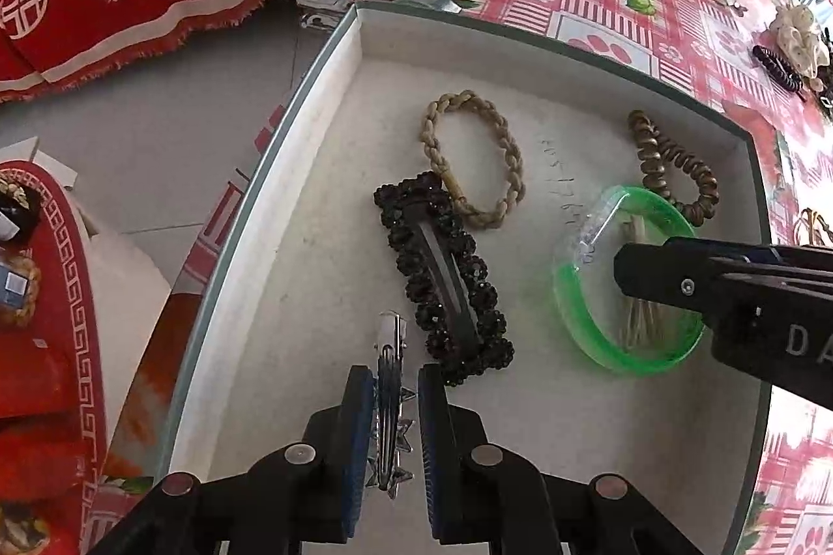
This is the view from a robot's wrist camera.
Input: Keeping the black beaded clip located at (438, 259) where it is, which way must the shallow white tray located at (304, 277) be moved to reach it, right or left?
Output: right
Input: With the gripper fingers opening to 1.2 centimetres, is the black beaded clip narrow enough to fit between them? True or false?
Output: false
